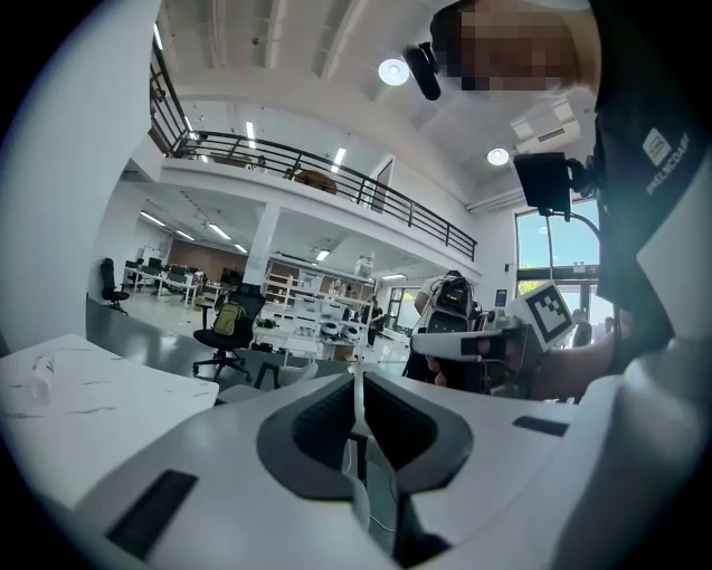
From this vantage point, how far off is point (470, 370) (m)? 0.16 metres
Depth to point (470, 181), please. Report lengths in m. 4.04 metres
Quick sanity check: point (395, 243) more than 4 metres out from the camera? (Y/N) N
Report the depth value at point (267, 240). Report lengths in m. 2.40 metres
Point (239, 292): less than 1 metre from camera? (Y/N) N
Say whether point (502, 245) sits closer to the lens than point (447, 342) does. (Y/N) N
Distance of point (239, 292) relative to point (447, 342) (m)? 2.53 metres
